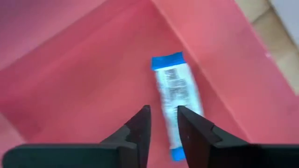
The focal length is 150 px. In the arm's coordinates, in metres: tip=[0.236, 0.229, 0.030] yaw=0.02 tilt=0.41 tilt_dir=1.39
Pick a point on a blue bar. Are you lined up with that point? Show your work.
Blue bar: at (175, 100)
Spot straight below the gripper: (158, 107)
Gap right in the picture ≈ 0.012 m
Gap up in the picture ≈ 0.008 m
Picture right, in the arm's axes = (cos(yaw), sin(yaw)) = (cos(0.02), sin(0.02)) = (1.000, 0.020)
Picture up, in the arm's axes = (-sin(yaw), cos(yaw)) = (-0.020, 1.000)
Move = gap right × picture right + gap up × picture up = 0.012 × (1.000, 0.020) + 0.008 × (-0.020, 1.000) = (0.012, 0.008) m
Goal = tip + move = (0.236, 0.229) + (0.012, 0.008) = (0.248, 0.237) m
Length of the move = √(0.012² + 0.008²) = 0.014 m
Lined up (within 0.02 m)? 0.014 < 0.02, so yes
